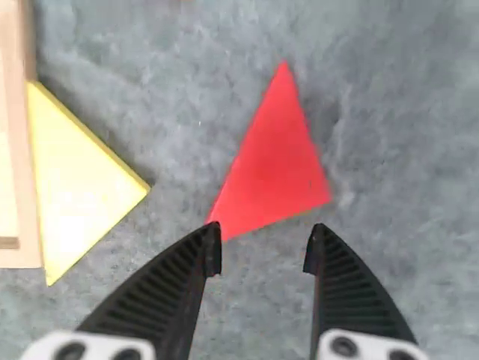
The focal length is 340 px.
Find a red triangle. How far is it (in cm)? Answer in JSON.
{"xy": [276, 162], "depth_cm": 16.4}
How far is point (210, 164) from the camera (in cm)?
16.4
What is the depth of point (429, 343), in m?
0.188
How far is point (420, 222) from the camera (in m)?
0.174
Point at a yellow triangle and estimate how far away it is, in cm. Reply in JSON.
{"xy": [75, 192], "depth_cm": 15.6}
